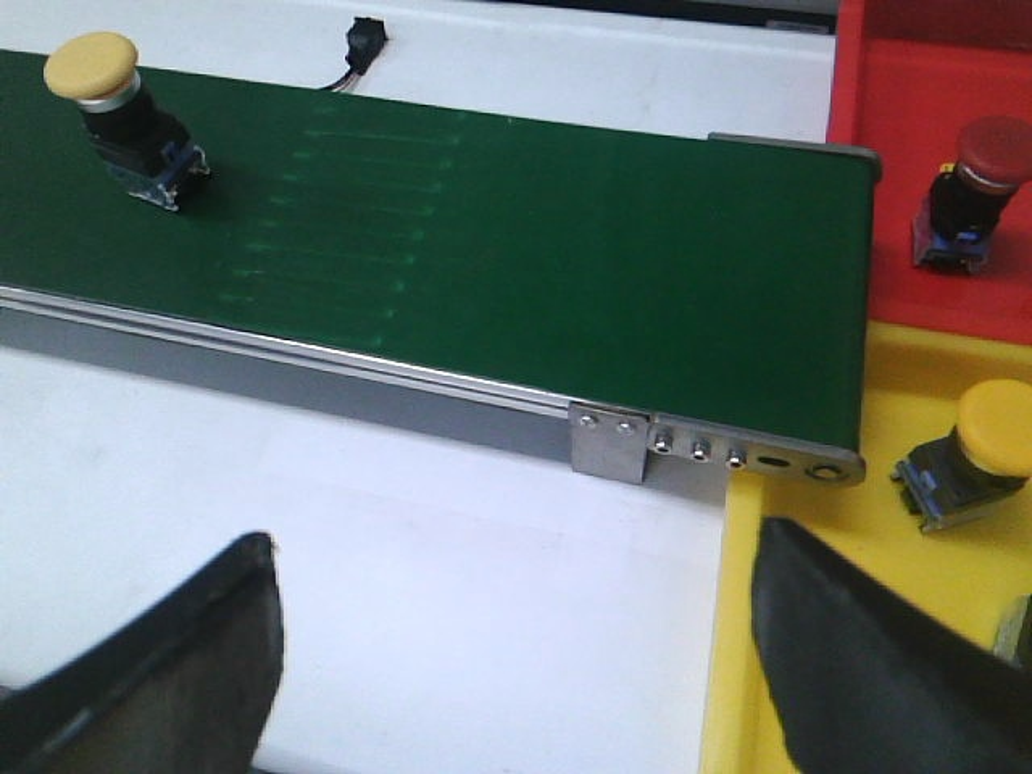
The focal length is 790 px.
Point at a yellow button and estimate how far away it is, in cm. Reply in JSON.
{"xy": [94, 63], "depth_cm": 34.3}
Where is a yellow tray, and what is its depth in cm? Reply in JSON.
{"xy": [961, 573], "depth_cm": 33.6}
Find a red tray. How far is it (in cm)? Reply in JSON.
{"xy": [929, 65], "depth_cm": 48.0}
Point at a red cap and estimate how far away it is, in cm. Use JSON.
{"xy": [994, 144], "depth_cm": 34.9}
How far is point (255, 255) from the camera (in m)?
0.367
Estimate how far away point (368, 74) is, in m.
0.529
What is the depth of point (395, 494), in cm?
37.7
